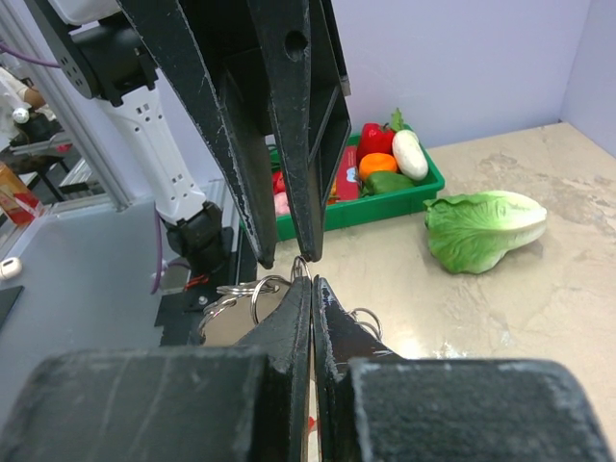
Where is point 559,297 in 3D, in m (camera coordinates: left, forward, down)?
(-0.342, 0.525, 0.086)

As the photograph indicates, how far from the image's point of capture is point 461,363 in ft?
0.109

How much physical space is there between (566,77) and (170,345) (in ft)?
3.106

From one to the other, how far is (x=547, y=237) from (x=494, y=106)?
1.216 ft

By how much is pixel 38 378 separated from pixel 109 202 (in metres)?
1.017

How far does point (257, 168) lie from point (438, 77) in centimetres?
74.1

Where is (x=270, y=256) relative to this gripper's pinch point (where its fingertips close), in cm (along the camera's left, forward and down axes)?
(1.8, 1.2, -0.9)

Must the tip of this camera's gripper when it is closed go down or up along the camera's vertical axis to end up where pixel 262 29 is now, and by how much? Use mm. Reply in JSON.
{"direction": "up", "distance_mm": 87}

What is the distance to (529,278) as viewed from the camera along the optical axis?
1.828ft

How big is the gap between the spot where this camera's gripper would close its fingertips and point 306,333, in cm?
5.8

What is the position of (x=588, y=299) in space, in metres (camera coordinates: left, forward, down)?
(-0.377, 0.516, 0.087)

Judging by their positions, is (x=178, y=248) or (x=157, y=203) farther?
(x=178, y=248)

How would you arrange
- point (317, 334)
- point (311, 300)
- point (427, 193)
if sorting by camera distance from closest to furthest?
point (317, 334), point (311, 300), point (427, 193)

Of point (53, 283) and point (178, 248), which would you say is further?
point (53, 283)

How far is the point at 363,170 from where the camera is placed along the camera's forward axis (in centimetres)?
74.7

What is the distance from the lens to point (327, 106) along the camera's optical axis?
0.549ft

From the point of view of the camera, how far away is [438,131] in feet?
2.844

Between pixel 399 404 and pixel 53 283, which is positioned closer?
pixel 399 404

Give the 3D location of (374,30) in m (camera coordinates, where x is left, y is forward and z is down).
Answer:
(-0.113, 0.715, -0.393)

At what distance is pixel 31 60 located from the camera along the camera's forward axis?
0.610 metres

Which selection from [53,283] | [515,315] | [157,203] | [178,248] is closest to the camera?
[515,315]

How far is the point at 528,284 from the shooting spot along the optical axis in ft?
1.806

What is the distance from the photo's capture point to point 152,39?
132mm

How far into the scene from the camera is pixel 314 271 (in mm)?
647

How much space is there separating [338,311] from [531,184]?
2.416 ft

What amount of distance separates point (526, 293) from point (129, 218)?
2.638ft

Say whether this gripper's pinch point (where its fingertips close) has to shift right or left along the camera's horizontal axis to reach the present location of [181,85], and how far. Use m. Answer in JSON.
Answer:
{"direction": "left", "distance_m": 0.048}
